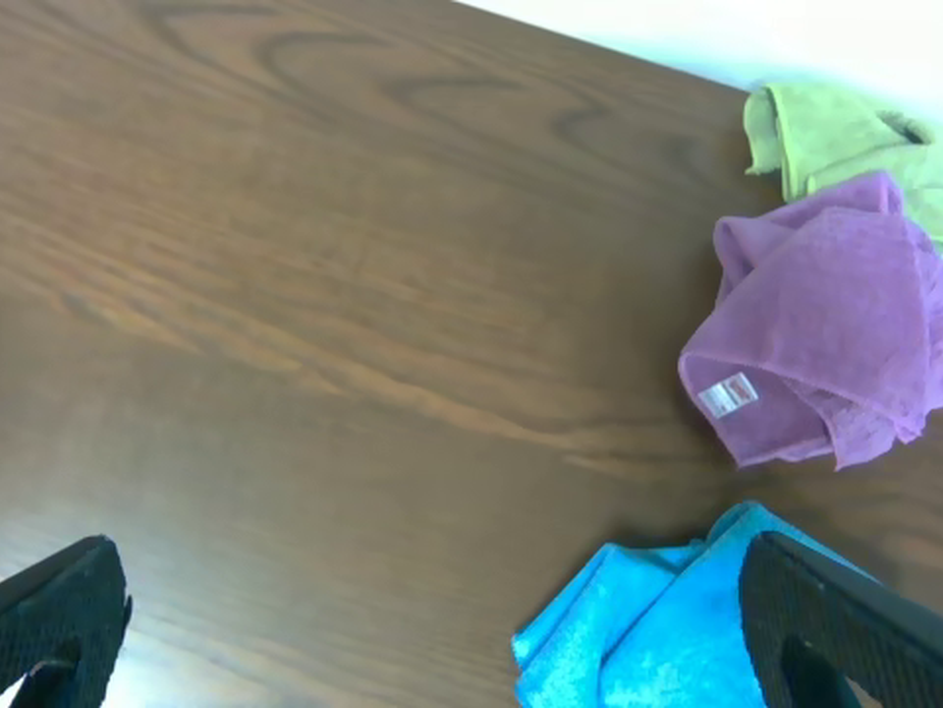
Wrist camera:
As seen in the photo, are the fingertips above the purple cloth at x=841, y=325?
No.
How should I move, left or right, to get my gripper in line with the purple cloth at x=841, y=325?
Right.
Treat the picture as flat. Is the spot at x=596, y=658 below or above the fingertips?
Below.
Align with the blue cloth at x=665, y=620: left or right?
Right.
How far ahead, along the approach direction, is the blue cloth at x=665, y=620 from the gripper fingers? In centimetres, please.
About 18.3 cm.
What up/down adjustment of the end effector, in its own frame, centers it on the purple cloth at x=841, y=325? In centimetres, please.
Down 8.0 cm.
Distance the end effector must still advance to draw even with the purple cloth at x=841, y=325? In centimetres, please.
About 30.1 cm.
